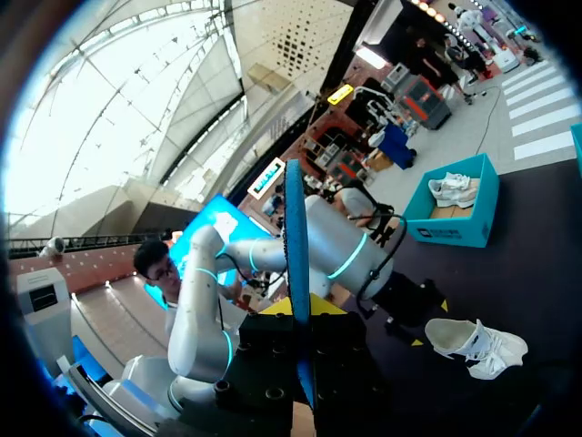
Checking: how far is the point at 379,136 from the point at 149,220 (centimeters)? Roughly is fine. Say it as you would aloud.
six hundred twenty-four centimetres

Checking: how far is the point at 304,139 from the point at 168,183 (centimeters)? Roughly is fine. Say it as you would aloud.
four hundred ninety-seven centimetres

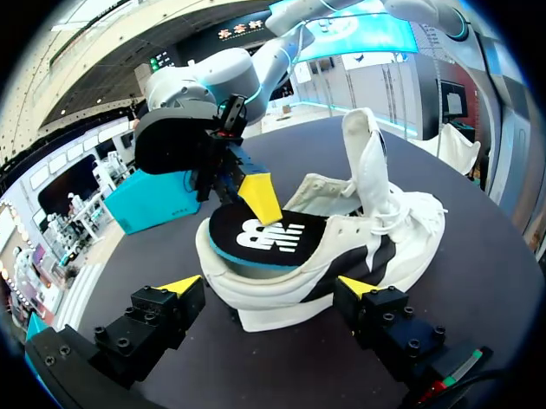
Checking: how far is the tongue at 365,162 from the insole at 268,236 (centimeters)? Roughly is fine. Say it as you would aloud.
eight centimetres

Checking: how far is the point at 386,94 from the point at 323,102 (centimeters)? Roughly is fine. Say it as you would aloud.
two hundred sixty-seven centimetres

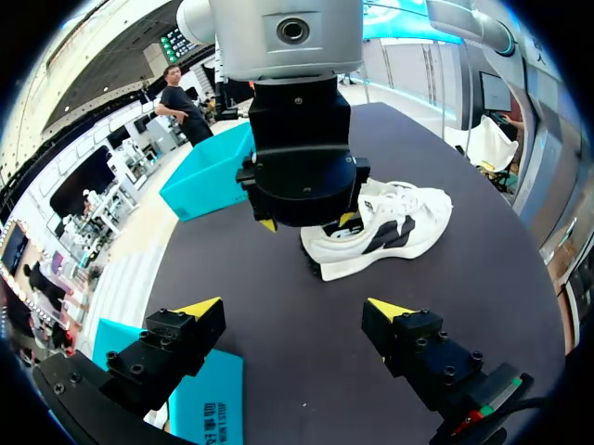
Checking: how far is the shoe at 399,227 from the point at 356,134 (centimeters)? Roughly is fine. Say it as you would aloud.
fifty-one centimetres

Checking: how far is the point at 264,168 from the point at 212,164 (centimeters)? Roughly is fine. Say it as you would aloud.
eighty-three centimetres

